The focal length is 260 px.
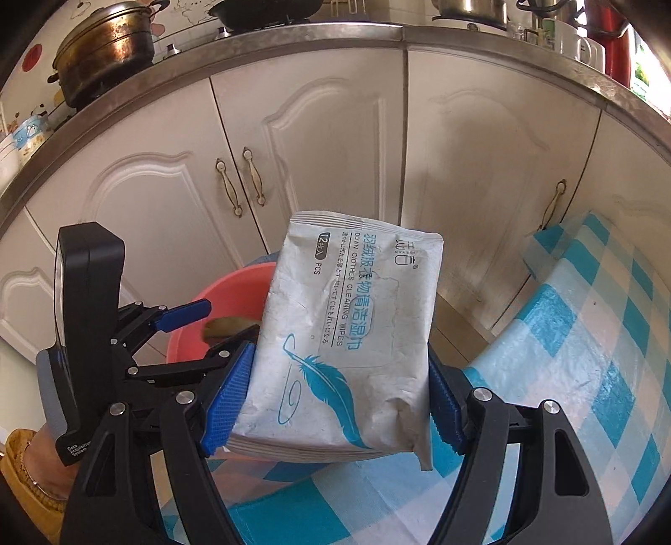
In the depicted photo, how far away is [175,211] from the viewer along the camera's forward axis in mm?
396

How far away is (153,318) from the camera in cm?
16.7

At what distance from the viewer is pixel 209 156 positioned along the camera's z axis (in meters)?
0.37

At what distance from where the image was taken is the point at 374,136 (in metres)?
0.53

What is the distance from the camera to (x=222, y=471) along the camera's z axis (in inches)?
6.41

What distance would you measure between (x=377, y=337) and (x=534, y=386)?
12.0 cm

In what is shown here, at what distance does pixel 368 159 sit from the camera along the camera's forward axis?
56.8 cm

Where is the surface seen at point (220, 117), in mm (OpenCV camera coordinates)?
(-193, -266, 336)

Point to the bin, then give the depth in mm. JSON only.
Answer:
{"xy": [235, 289], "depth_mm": 308}

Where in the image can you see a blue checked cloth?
(587,336)

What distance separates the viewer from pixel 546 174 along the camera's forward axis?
0.31 meters

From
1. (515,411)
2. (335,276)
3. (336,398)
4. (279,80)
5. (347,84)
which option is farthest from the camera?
(347,84)

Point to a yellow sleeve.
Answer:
(25,461)

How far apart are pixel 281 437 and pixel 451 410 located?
0.207 feet

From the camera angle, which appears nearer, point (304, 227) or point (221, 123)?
point (304, 227)

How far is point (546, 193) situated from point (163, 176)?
66.3 centimetres

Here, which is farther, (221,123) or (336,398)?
(221,123)

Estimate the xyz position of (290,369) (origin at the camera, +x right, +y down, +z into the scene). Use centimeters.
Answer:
(-2.0, 3.9, 10.4)

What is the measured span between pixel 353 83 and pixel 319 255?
462 mm

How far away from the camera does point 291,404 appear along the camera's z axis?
0.09 meters
